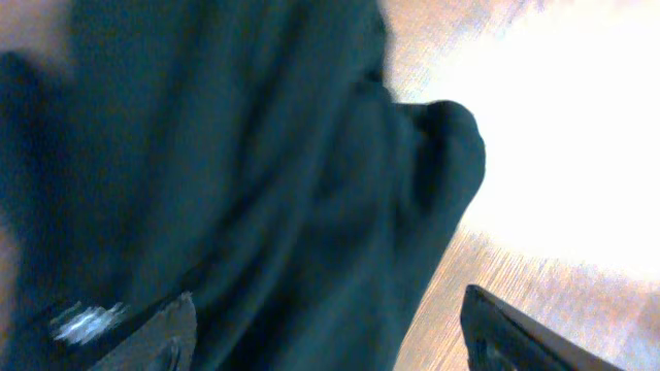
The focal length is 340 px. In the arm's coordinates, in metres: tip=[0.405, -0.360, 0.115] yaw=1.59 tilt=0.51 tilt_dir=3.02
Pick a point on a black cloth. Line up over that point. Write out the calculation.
Black cloth: at (223, 174)
Going straight down, the gripper lands at: (315, 250)
Gap right in the image ≈ -0.054 m
Gap up in the image ≈ 0.045 m
Image right, in the arm's axes = (cos(yaw), sin(yaw)) = (cos(1.59), sin(1.59)) = (-0.019, 1.000)
Image up, in the arm's axes = (-sin(yaw), cos(yaw)) = (-1.000, -0.019)
Move = gap right × image right + gap up × image up = -0.054 × (-0.019, 1.000) + 0.045 × (-1.000, -0.019) = (-0.044, -0.055) m
Goal = tip + move = (0.405, -0.360) + (-0.044, -0.055) = (0.361, -0.415) m
Distance to move = √((-0.044)² + (-0.055)²) = 0.070 m
Lined up before the move (within 0.02 m)? 0.070 ≥ 0.02, so no
